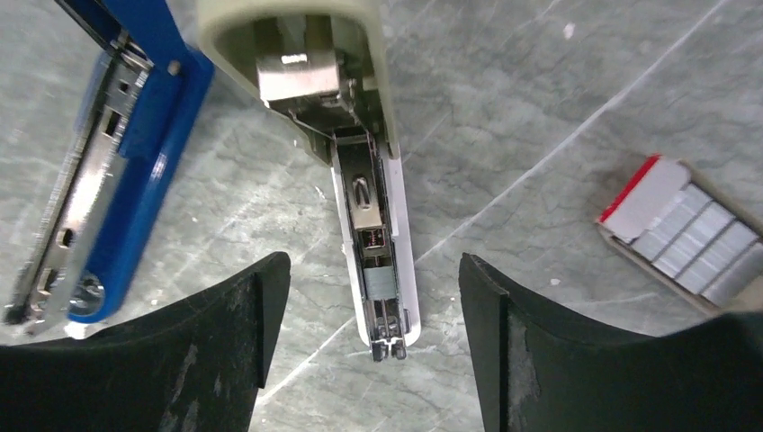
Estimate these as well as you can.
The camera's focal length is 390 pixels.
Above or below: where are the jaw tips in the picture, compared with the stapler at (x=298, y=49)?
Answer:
Below.
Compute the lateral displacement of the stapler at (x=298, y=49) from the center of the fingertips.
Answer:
9 mm to the left.
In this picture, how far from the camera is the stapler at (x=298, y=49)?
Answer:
Approx. 62 mm.
